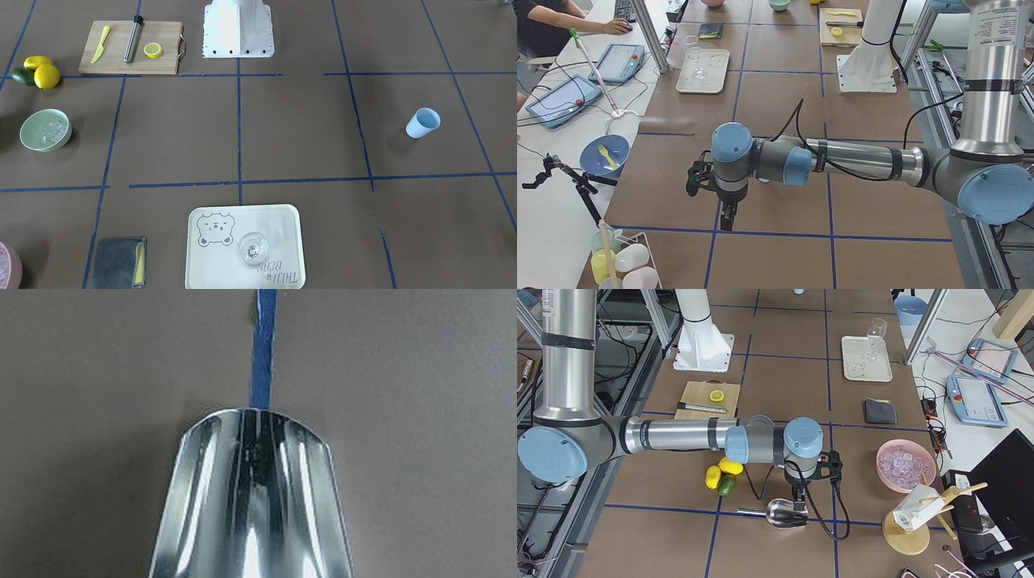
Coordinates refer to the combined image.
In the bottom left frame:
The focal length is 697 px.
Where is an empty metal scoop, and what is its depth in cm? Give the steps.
Pixel: (250, 571)
Edge pixels: (152, 556), (349, 556)
Span in pixels = 349 - 152 = 197 px
Actual span ≈ 9.3 cm
Depth = focal length · actual span / span in pixels = 697 · 9.3 / 197 = 32.9 cm
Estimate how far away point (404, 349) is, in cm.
34.5
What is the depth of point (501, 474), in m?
0.341
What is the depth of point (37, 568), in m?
0.360
